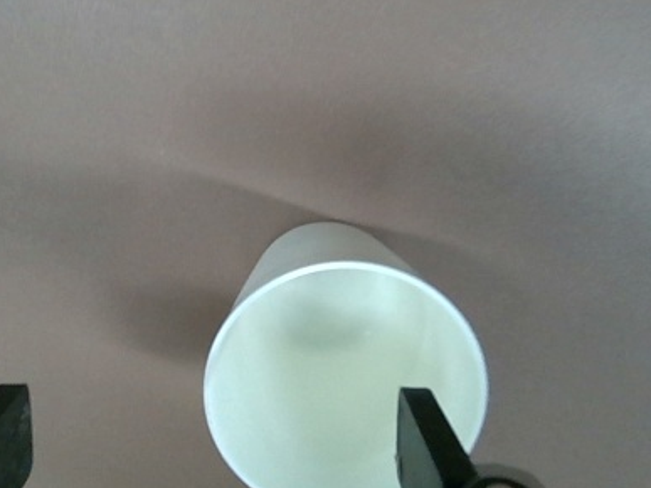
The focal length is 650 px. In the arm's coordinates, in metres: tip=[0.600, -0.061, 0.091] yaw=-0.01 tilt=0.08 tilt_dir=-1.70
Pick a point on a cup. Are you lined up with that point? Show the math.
Cup: at (333, 327)
Going straight down, the gripper lands at: (217, 390)
Offset right in the picture ≈ 0.041 m
Offset up in the picture ≈ -0.014 m, ignoring height (the point only appears above the landing spot because of the viewpoint)
Picture right, in the arm's axes = (cos(yaw), sin(yaw)) = (cos(-0.01), sin(-0.01)) = (1.000, -0.010)
Picture up, in the arm's axes = (-sin(yaw), cos(yaw)) = (0.010, 1.000)
Move = offset right × picture right + offset up × picture up = 0.041 × (1.000, -0.010) + (-0.014) × (0.010, 1.000) = (0.041, -0.014) m
New position = tip + move = (0.600, -0.061) + (0.041, -0.014) = (0.641, -0.075) m
Distance to move = √(0.041² + (-0.014)²) = 0.043 m
Lined up (within 0.02 m)? 0.043 ≥ 0.02, so no
